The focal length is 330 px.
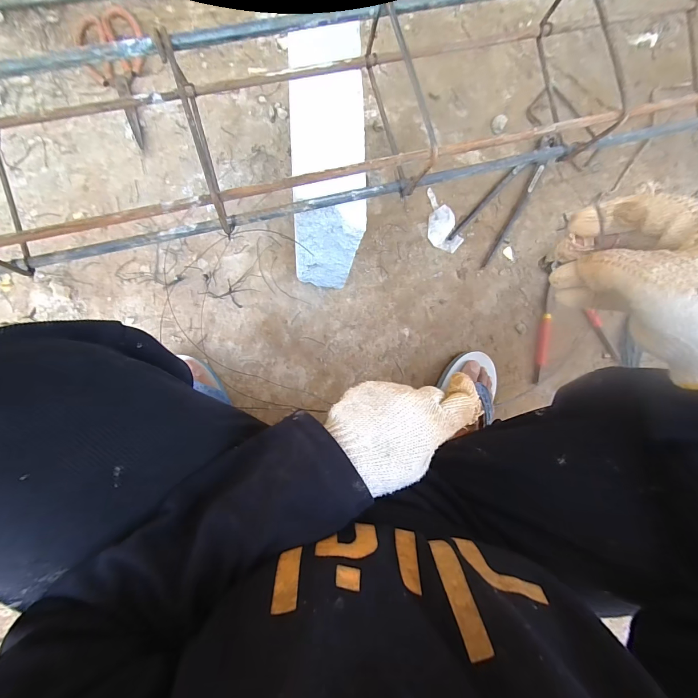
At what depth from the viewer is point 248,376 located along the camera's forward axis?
1.726 ft

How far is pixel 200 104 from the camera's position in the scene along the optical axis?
0.52 m

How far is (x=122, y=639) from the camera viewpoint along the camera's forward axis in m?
0.17

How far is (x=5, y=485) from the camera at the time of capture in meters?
0.17

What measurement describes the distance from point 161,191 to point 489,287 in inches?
21.66

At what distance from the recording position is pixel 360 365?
552 millimetres

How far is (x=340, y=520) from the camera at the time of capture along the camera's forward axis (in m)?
0.22

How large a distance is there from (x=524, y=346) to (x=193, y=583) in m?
0.59

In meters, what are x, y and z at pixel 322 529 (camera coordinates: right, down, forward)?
(-0.018, 0.121, 0.214)

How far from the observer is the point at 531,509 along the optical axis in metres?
0.31

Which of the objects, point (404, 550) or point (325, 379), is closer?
point (404, 550)

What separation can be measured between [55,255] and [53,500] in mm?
234

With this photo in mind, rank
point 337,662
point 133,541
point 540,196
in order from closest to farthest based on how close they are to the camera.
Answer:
point 337,662, point 133,541, point 540,196

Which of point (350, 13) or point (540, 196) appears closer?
point (350, 13)

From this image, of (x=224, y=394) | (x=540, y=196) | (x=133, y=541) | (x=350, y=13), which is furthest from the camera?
(x=540, y=196)

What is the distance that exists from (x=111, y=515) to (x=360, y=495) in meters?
0.16

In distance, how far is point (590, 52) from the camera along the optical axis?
0.62 m

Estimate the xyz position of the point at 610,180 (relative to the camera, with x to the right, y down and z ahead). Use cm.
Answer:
(46.4, -29.8, 62.6)

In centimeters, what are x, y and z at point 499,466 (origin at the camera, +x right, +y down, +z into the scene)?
(14.8, 11.7, 33.0)

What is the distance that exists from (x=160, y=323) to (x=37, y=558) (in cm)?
38.1

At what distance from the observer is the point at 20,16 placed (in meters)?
0.47

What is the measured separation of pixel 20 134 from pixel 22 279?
0.21 metres

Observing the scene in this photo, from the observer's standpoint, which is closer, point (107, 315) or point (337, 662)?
point (337, 662)
